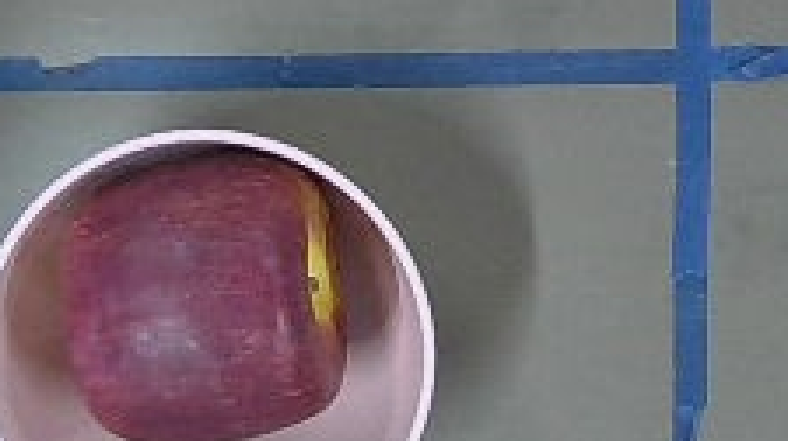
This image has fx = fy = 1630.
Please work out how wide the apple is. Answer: 7.0cm
